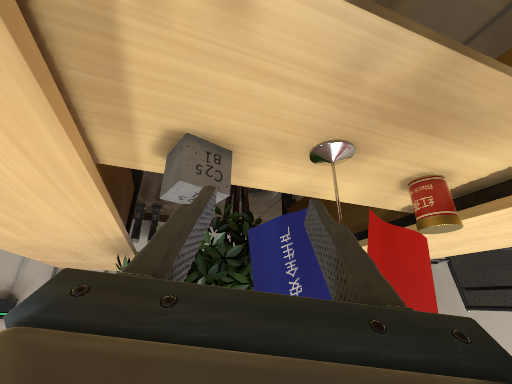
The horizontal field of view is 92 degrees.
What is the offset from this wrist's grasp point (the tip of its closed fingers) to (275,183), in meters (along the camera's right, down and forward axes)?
(0.046, -0.034, 0.429)

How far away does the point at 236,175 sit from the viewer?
599mm

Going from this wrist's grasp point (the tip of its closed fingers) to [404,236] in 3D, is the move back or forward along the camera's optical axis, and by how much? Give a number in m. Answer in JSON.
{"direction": "forward", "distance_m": 0.243}

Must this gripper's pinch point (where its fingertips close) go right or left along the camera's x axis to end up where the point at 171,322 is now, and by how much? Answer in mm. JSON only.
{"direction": "left", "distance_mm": 26}

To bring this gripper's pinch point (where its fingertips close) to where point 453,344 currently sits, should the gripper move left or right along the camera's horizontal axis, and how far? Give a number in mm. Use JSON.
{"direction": "right", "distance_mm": 49}

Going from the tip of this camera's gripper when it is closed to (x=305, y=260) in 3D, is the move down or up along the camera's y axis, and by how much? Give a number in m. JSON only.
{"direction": "down", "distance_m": 0.101}

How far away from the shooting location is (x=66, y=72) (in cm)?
33.2

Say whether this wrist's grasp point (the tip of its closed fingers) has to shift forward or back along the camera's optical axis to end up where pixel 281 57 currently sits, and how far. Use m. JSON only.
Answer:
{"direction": "forward", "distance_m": 0.100}

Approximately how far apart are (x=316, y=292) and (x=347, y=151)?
10.52 inches

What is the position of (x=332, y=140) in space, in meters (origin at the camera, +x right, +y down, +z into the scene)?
(0.144, -0.097, 0.462)

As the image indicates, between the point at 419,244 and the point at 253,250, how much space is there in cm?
30.1

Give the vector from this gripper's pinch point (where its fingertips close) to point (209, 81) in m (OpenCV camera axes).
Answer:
(-0.069, -0.166, 0.135)

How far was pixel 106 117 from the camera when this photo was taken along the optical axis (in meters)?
0.413

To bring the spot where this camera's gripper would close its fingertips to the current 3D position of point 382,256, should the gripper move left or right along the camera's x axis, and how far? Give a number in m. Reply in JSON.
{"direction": "right", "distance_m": 0.219}

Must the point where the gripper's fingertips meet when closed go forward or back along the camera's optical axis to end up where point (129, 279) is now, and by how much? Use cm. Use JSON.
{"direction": "back", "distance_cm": 13.5}

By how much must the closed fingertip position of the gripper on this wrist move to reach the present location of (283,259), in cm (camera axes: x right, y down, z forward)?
(3.9, 9.6, 18.6)

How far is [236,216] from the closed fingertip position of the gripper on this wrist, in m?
0.725

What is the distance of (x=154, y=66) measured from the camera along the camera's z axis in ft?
1.056

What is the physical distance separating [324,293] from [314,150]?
26.0 cm

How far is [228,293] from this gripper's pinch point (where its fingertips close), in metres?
0.136
